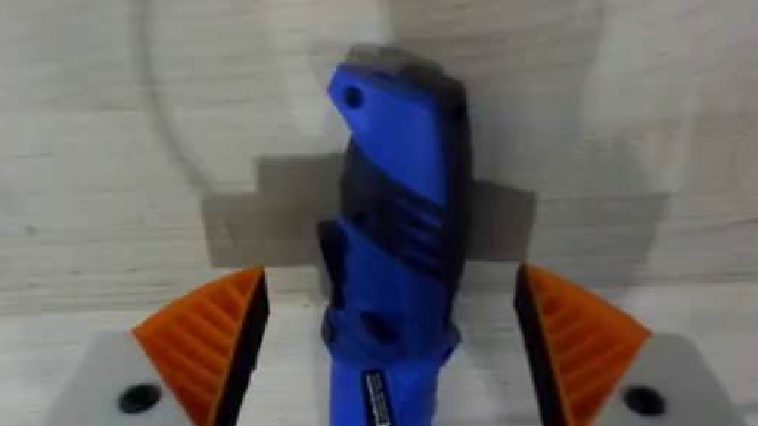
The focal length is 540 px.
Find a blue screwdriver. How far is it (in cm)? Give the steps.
Location: (398, 252)
Opposite edges: (325, 263), (460, 273)
Size in the image = √((460 − 325)² + (273 − 263)²) = 135 px
Physical size ≈ 5.0 cm
Depth = focal length × physical size / size in the image = 540 × 5.0 / 135 = 20.0 cm
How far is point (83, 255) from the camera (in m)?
0.230
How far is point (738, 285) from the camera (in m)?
0.238
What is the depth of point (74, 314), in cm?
24.7
